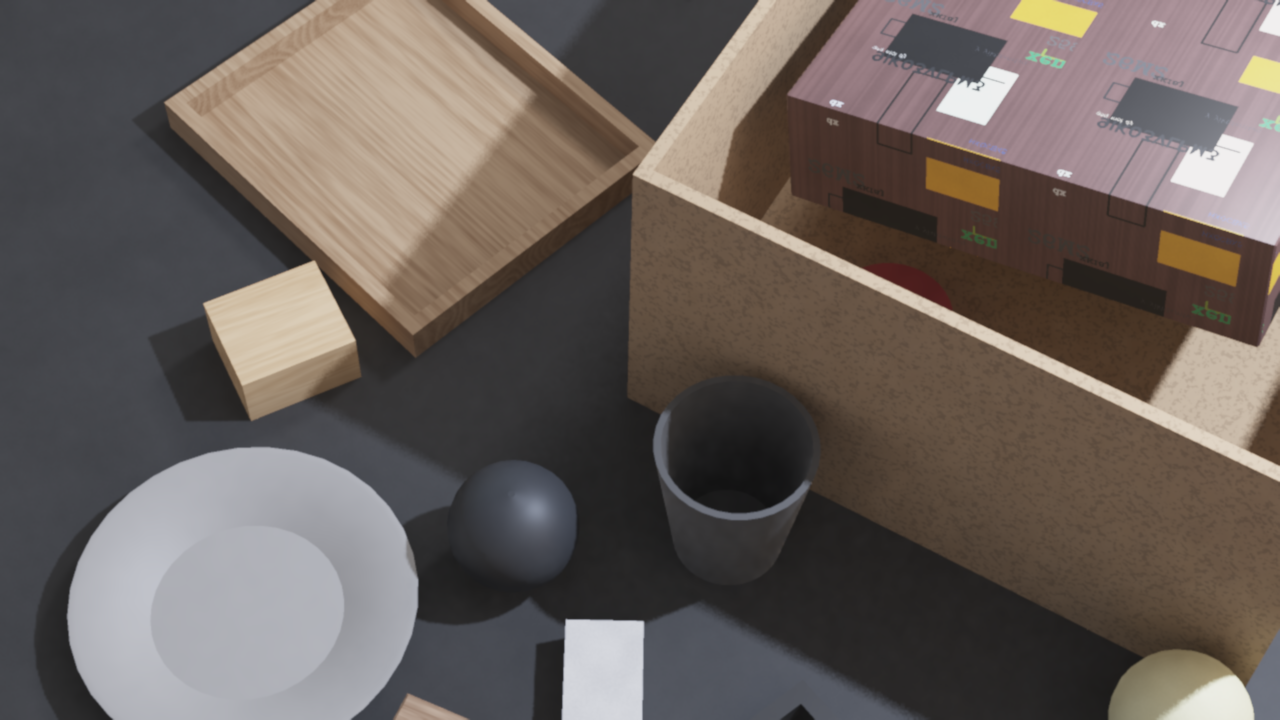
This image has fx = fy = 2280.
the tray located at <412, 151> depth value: 112.0 cm
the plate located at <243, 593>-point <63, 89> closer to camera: the plate located at <243, 593>
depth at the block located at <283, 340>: 102.7 cm
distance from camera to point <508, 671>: 97.6 cm
